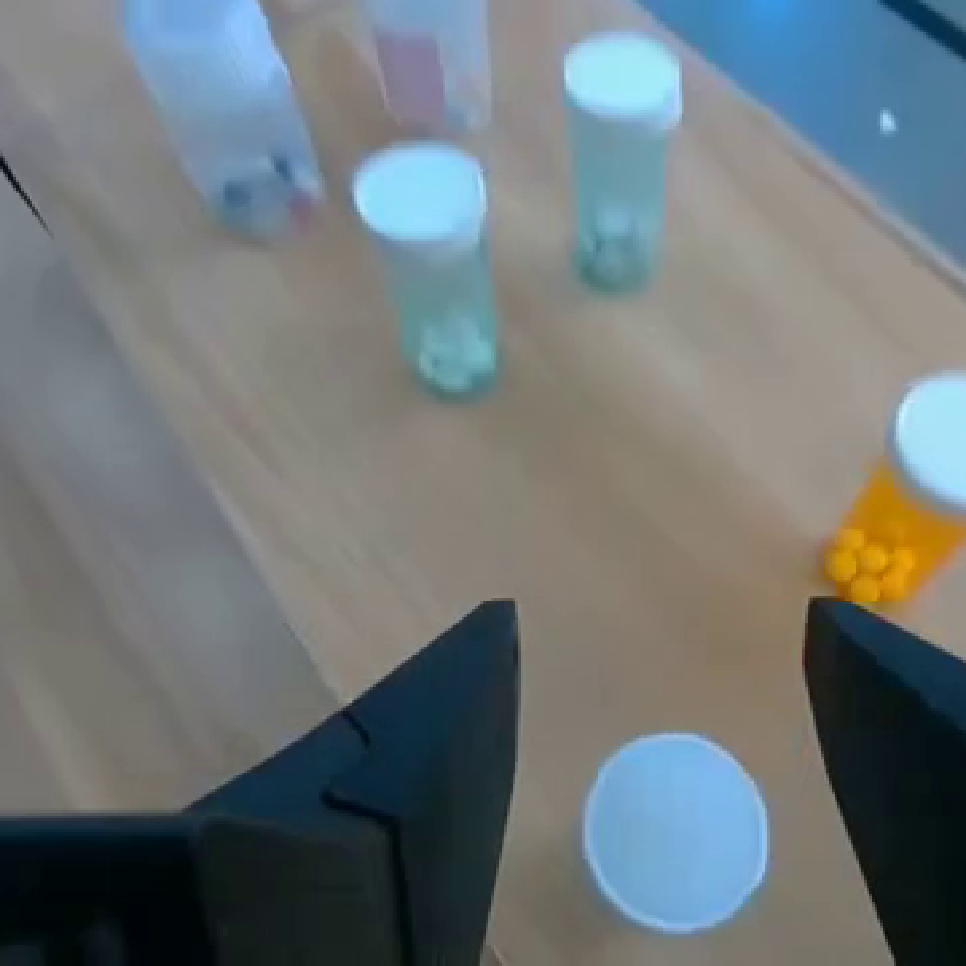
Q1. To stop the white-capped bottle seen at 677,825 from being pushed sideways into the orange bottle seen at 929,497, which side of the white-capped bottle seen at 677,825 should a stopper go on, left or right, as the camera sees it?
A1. right

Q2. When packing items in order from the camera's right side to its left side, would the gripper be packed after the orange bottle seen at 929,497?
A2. yes

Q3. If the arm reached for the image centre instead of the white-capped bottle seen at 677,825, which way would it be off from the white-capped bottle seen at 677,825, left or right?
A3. left

